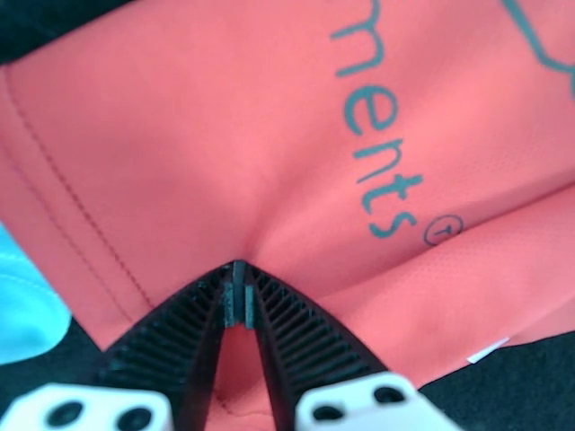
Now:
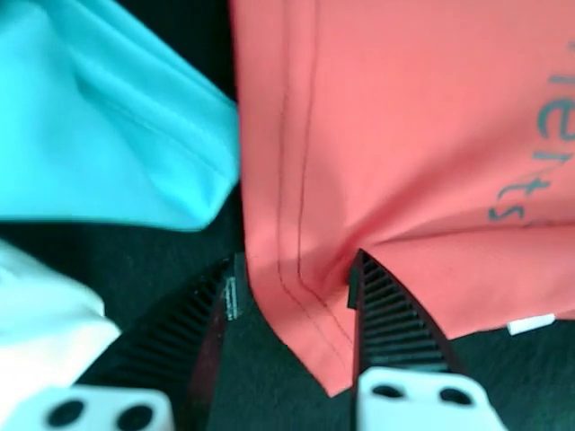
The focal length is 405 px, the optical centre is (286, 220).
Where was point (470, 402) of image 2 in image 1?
on the gripper
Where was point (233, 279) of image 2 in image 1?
on the gripper
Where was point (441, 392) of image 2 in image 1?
on the gripper
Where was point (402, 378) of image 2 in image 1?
on the gripper
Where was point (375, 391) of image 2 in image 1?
on the gripper
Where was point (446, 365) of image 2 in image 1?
on the gripper
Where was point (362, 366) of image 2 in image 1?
on the gripper
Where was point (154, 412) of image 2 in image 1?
on the gripper
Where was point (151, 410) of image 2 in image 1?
on the gripper
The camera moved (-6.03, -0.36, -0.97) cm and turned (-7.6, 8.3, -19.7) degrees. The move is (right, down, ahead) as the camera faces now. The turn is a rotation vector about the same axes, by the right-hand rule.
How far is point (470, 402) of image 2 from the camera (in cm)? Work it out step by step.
Match in image 1: it moves with the camera, so can't triangulate
Depth ≈ 7.7 cm
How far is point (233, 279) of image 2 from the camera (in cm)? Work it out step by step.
Match in image 1: it moves with the camera, so can't triangulate
Depth ≈ 12.6 cm
